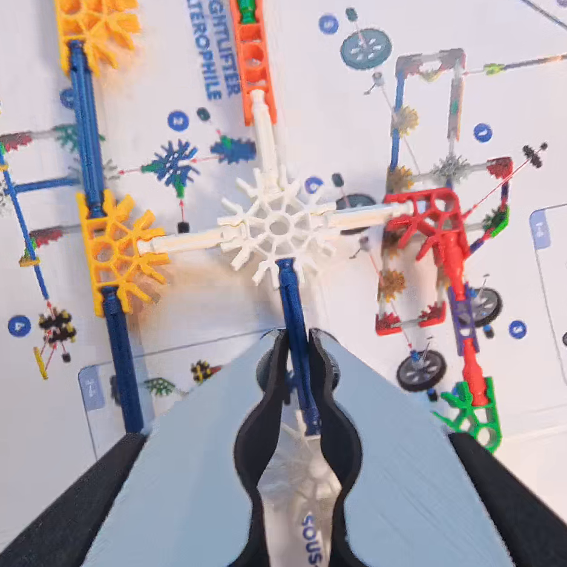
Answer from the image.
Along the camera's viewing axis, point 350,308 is 168 millimetres out.
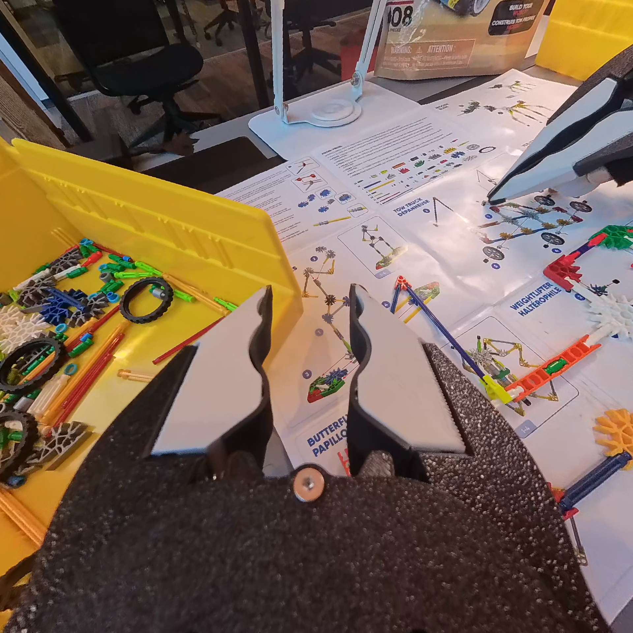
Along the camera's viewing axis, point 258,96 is 1694 millimetres out.
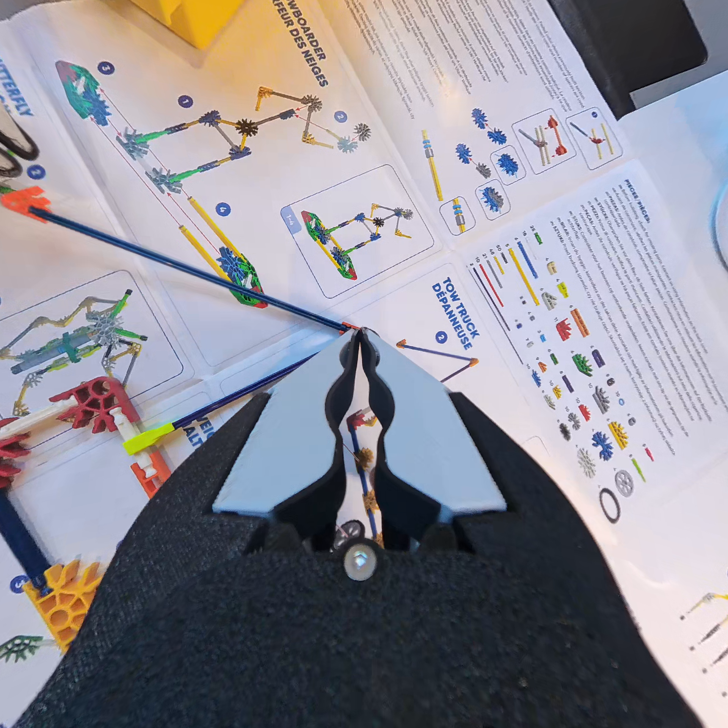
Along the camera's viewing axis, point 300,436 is 80 millimetres out.
